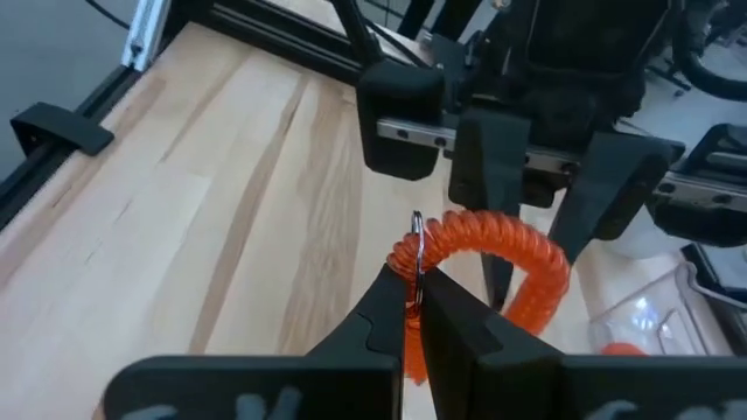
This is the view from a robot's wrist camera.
Where does the orange-red coil at (488, 232) lie vertically with respect to the gripper's line of approach, according to the wrist camera, in millimeters? Format: JSON Use signs: + is down. Answer: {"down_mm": -16}
Would the gripper have to move left or right to meet the orange-red coil at (488, 232)? Format: JSON Answer: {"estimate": "right"}
